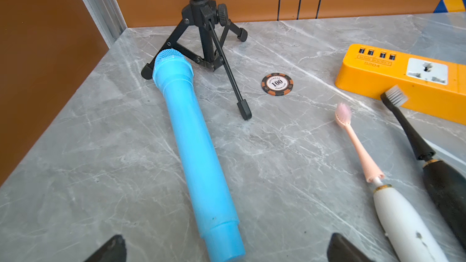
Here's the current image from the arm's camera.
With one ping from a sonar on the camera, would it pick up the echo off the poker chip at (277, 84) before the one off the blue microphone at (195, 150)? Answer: No
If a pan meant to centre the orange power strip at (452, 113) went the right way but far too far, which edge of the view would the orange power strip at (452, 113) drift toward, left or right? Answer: Left
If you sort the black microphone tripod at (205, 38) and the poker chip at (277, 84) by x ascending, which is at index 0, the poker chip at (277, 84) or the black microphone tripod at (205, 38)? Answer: The black microphone tripod
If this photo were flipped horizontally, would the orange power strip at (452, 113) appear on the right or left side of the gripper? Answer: Left
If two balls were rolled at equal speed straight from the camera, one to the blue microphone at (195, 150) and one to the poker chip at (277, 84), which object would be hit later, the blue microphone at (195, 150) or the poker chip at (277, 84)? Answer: The poker chip
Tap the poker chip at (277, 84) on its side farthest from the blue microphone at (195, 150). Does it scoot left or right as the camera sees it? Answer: Left
